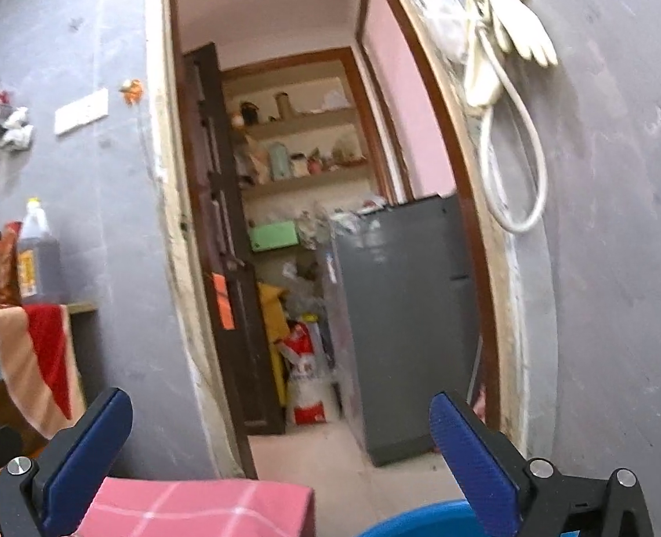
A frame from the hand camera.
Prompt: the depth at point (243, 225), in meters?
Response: Approximately 1.586 meters.

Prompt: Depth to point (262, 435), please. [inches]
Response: Approximately 60.2 inches.

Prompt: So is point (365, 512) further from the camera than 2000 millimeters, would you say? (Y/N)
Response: N.

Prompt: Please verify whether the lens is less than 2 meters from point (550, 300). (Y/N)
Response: Y.

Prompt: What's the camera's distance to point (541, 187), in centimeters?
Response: Approximately 65.2 centimeters.

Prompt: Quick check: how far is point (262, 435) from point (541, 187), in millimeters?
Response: Approximately 1505 millimeters.

